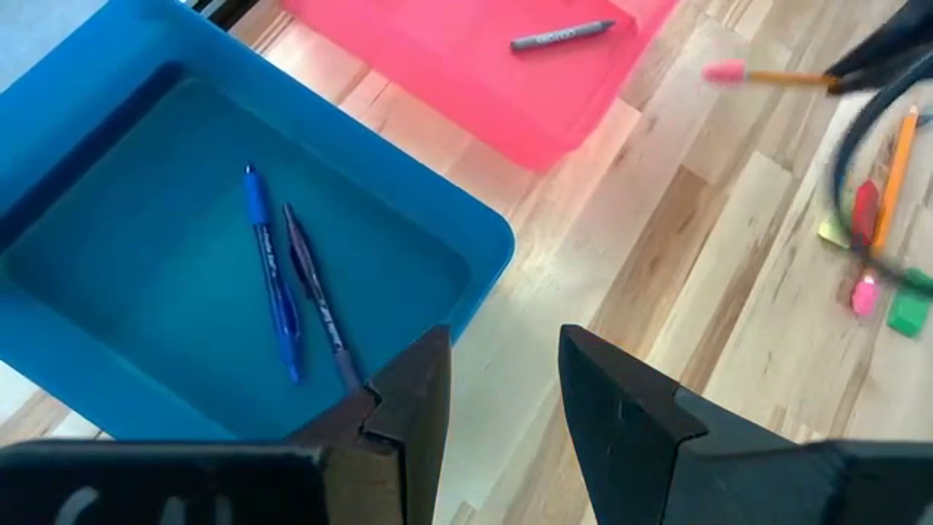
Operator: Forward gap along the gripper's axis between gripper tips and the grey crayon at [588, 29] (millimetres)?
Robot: 307 mm
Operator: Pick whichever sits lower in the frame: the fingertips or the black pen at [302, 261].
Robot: the fingertips
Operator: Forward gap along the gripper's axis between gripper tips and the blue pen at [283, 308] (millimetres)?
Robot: 159 mm
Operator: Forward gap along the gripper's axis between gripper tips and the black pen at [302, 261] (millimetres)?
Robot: 176 mm
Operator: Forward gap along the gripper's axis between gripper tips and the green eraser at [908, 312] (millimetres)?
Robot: 212 mm
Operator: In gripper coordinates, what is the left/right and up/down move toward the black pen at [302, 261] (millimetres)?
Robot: 113 mm left; 40 mm down
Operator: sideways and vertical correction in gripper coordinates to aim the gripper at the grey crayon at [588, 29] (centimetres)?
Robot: 8.0 cm right; 10.4 cm up
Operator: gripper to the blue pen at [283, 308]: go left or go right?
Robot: left
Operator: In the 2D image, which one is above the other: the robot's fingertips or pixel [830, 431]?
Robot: the robot's fingertips
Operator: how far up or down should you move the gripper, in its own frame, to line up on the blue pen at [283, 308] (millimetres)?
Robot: 64 mm down
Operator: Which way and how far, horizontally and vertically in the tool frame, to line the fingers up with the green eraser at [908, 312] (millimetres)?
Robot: 308 mm right; 92 mm down
